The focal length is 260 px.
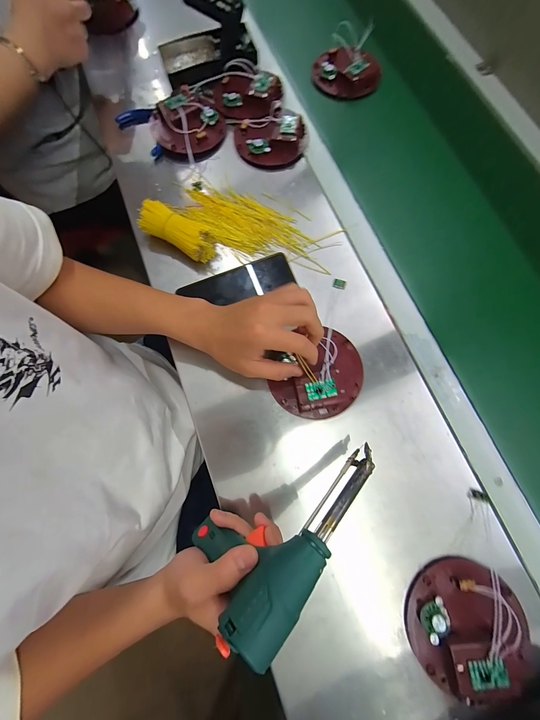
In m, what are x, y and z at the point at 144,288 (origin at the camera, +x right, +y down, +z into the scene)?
(-0.153, -0.087, 0.322)

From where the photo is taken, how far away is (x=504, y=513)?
0.306m

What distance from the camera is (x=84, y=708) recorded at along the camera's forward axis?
1.173 m

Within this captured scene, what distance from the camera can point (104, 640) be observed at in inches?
9.88

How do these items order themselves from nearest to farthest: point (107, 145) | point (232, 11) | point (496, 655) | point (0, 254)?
point (0, 254) → point (496, 655) → point (232, 11) → point (107, 145)

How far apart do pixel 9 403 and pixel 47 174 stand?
2.217 feet

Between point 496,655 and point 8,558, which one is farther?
point 496,655

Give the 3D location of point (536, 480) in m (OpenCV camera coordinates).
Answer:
(0.570, 0.258, 0.567)

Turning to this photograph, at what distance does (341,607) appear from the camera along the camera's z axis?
283mm

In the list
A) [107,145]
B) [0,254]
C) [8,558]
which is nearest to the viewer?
[8,558]

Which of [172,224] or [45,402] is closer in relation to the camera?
[45,402]

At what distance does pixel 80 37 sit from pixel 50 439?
2.185 ft

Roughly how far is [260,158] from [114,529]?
1.745ft

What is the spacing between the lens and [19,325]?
218mm

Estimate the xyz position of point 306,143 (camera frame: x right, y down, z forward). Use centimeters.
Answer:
(6.2, -36.0, 44.0)

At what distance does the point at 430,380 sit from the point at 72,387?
0.397 m

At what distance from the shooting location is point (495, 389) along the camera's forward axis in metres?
0.646

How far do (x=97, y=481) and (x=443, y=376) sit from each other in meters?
0.404

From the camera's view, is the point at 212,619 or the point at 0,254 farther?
the point at 0,254

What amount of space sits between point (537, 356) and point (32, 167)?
3.816ft

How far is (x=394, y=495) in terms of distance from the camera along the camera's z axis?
310 mm

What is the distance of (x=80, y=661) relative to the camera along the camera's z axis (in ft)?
0.819

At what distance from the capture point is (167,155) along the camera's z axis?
1.459 ft
